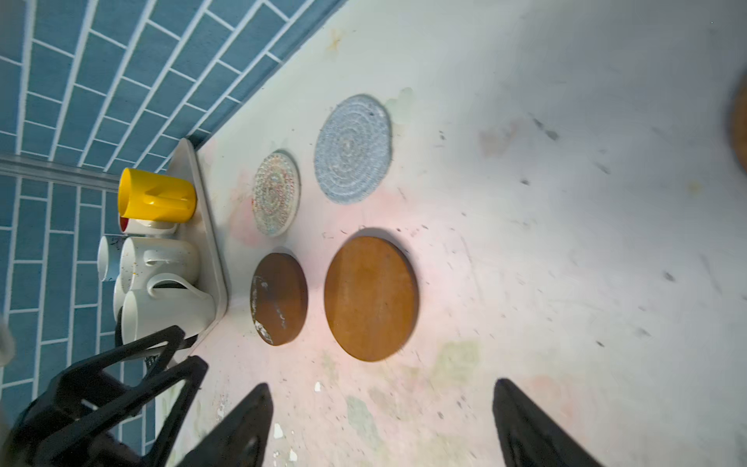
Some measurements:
Question: How much approach distance remains between the fingertips and the clean brown disc @ x=372, y=284, in centimeters?
Answer: 14.5

